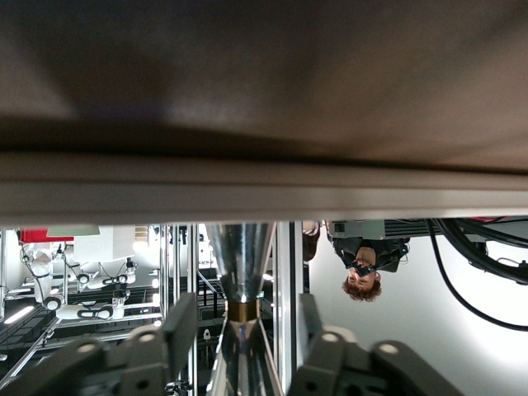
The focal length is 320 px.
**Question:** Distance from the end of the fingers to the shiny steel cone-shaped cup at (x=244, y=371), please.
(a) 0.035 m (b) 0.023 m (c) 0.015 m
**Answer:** (a)

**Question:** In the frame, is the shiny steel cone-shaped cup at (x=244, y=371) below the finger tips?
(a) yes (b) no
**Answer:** (a)

